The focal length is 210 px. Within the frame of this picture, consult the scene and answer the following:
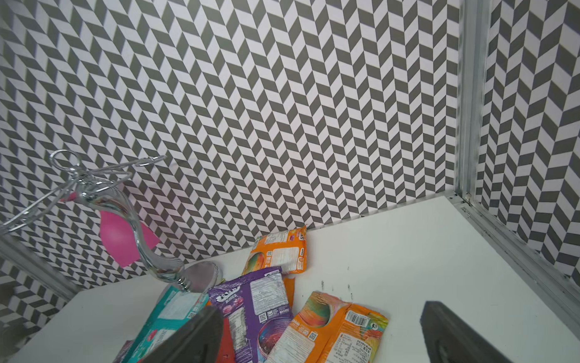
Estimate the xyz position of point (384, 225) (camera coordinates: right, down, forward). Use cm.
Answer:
(21.7, 9.5, 46.4)

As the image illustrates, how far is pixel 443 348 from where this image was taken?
6.9 centimetres

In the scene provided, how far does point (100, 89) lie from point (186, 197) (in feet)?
0.84

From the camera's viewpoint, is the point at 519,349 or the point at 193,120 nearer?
the point at 519,349

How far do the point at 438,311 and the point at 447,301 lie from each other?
1.029 ft

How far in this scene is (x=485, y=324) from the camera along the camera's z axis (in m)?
0.26

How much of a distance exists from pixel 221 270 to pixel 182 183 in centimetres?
22.5

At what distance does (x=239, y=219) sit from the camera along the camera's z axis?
56.7 cm

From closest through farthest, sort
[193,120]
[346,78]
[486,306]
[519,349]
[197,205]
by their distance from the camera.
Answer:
1. [519,349]
2. [486,306]
3. [346,78]
4. [193,120]
5. [197,205]

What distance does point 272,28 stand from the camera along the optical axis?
374mm

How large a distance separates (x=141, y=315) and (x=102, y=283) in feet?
1.07

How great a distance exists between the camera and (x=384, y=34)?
0.36 meters

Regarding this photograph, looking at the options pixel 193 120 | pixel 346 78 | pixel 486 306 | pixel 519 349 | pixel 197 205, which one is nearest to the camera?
pixel 519 349

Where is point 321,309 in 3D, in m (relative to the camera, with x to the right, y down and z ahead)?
(0.055, 0.205, 0.348)

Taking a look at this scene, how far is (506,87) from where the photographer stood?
0.32 metres

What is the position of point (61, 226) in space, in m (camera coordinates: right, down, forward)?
(-0.611, 0.114, 0.607)

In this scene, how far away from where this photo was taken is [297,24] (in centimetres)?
36.9

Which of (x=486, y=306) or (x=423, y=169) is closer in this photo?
(x=486, y=306)

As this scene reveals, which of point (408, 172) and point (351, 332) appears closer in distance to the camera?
point (351, 332)

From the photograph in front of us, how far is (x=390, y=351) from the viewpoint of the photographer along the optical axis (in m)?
0.27

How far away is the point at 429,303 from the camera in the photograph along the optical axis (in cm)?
8.2

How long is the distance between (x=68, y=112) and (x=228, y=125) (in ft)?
1.05

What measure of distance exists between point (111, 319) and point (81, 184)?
0.33 meters
